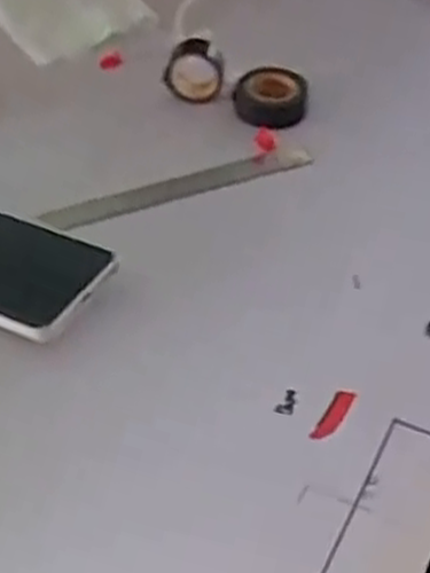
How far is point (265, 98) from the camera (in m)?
0.648
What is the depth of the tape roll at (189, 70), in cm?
66.1
